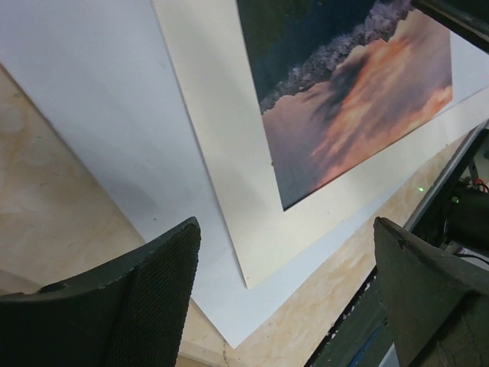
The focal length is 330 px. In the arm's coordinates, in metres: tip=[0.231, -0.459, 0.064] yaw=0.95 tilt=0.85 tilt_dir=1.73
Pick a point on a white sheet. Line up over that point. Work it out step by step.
White sheet: at (78, 49)
Going straight down, the gripper lands at: (236, 198)
Gap right in the picture ≈ -0.064 m
Gap up in the picture ≈ 0.074 m
Picture right, in the arm's axes = (cos(yaw), sin(yaw)) = (cos(0.95), sin(0.95)) = (0.582, 0.813)
Picture up, in the arm's axes = (-sin(yaw), cos(yaw)) = (-0.813, 0.582)
Move = gap right · picture right + gap up · picture up = -0.064 · (0.582, 0.813) + 0.074 · (-0.813, 0.582) = (-0.097, -0.009) m
Goal = tip + move = (0.231, -0.459) + (-0.097, -0.009) = (0.134, -0.468) m
Length of the move = √((-0.097)² + (-0.009)²) = 0.097 m
Lined up to begin with (within 0.02 m)? 0.097 ≥ 0.02, so no
